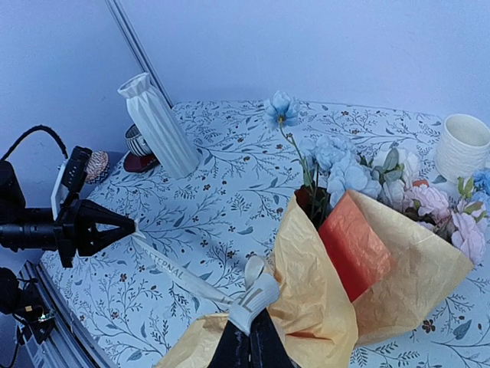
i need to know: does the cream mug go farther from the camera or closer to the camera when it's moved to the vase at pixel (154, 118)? farther
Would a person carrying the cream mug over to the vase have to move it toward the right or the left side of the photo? left
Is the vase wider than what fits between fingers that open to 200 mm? nope
